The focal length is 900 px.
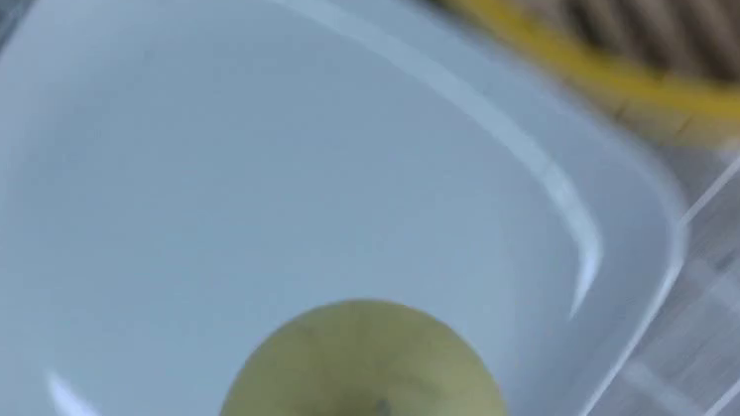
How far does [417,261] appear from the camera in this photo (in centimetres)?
31.5

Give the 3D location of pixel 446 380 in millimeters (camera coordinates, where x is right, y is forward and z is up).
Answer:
(10, 119, -23)

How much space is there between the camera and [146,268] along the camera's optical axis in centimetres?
33.7

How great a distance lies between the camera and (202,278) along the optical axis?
33.2cm

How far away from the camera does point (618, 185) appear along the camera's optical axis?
0.287 meters

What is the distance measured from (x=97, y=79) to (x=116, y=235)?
0.060 meters

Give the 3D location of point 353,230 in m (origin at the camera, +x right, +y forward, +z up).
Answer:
(-0.006, 0.320, -0.008)

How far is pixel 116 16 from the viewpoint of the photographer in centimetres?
34.1

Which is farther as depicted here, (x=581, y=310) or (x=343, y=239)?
(x=343, y=239)

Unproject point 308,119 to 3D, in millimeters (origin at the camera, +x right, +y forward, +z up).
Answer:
(-22, 327, 32)

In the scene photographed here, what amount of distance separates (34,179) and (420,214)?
0.153 meters

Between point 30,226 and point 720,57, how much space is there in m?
0.253

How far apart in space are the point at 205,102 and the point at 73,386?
0.120 meters

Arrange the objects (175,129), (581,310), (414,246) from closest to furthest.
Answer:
(581,310)
(414,246)
(175,129)

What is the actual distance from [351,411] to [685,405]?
217 millimetres

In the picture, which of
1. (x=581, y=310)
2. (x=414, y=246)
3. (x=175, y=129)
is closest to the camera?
(x=581, y=310)

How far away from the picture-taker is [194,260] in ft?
1.093

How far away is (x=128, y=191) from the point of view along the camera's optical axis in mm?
341

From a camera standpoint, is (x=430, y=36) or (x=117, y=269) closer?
(x=430, y=36)

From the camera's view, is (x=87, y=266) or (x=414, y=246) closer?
(x=414, y=246)

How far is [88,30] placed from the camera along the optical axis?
342mm

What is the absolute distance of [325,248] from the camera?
0.322 meters
